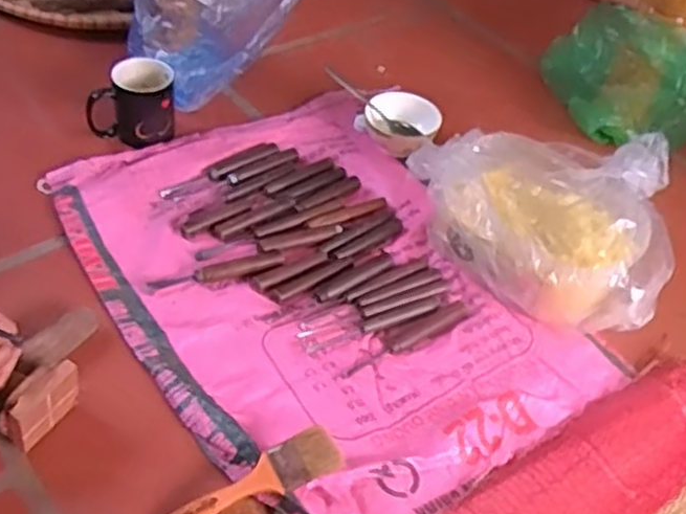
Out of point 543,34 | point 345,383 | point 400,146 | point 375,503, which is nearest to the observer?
point 375,503

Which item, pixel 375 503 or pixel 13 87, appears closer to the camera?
pixel 375 503

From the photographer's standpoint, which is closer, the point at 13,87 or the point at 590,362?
the point at 590,362

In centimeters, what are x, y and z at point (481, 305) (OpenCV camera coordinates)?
(16.5, 5.8, 90.5)

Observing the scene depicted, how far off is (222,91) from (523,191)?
46.8 cm

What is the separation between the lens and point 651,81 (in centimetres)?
107.9

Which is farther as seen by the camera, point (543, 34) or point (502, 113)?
point (543, 34)

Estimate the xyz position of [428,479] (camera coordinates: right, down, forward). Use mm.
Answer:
(84, 219, 741)

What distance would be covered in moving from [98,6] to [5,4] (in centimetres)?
14.2

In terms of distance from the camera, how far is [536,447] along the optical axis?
2.548 ft

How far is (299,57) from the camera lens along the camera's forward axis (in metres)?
1.176

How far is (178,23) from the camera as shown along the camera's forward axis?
1.050m

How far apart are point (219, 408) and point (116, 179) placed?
37.0 centimetres

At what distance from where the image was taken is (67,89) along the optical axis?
1.196m

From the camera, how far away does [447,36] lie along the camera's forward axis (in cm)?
132.9

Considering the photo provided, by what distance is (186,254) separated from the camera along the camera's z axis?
905mm

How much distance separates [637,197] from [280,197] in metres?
0.434

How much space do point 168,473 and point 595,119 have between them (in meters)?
0.815

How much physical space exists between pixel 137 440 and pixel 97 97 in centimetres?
47.6

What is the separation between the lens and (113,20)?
1.215 metres

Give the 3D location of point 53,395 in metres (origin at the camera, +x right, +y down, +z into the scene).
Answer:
(-0.265, 0.127, 0.684)

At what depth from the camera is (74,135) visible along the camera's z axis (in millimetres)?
1169

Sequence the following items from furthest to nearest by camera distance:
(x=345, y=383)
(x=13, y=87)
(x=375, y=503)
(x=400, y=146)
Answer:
(x=13, y=87)
(x=400, y=146)
(x=345, y=383)
(x=375, y=503)
